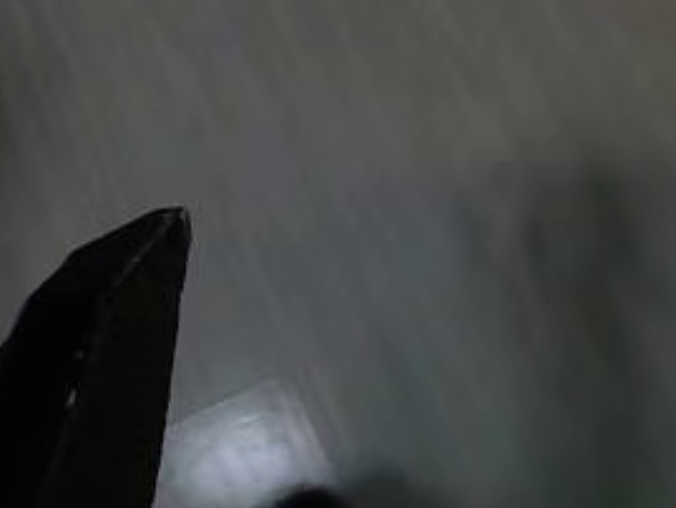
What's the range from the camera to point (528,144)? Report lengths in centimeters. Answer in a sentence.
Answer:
The camera is 70.5 centimeters from point (528,144).
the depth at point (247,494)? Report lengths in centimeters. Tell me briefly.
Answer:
About 68.8 centimeters from the camera.
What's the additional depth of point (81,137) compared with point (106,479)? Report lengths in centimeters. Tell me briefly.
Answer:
Roughly 63.4 centimeters.
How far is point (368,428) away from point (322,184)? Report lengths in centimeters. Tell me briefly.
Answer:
About 16.5 centimeters, straight-line.
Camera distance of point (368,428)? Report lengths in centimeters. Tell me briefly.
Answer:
Around 68.9 centimeters.
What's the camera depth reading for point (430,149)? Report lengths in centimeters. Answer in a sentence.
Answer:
Its depth is about 70.7 centimeters.
